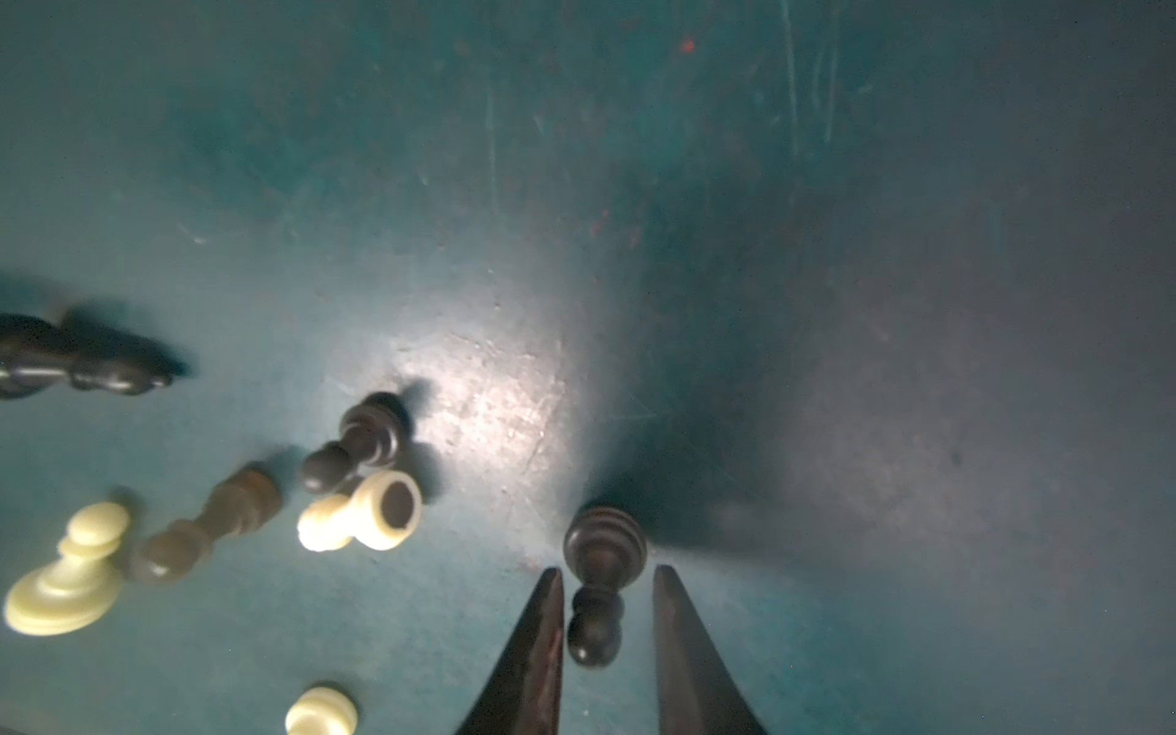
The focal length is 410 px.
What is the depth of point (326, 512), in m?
0.108
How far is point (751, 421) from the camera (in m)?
0.101
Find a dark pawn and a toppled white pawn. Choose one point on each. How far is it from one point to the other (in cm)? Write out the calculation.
Dark pawn: pixel (242, 503), depth ≈ 11.0 cm
Toppled white pawn: pixel (377, 516), depth ≈ 10.1 cm
Offset in the image plane ≈ 4.1 cm
Depth offset = 11.0 - 10.1 = 0.9 cm
Distance = √(offset in the image plane² + depth offset²) = √(4.1² + 0.9²) = 4.2 cm
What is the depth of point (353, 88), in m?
0.090
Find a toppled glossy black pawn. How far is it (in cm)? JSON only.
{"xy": [606, 552], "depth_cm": 9.8}
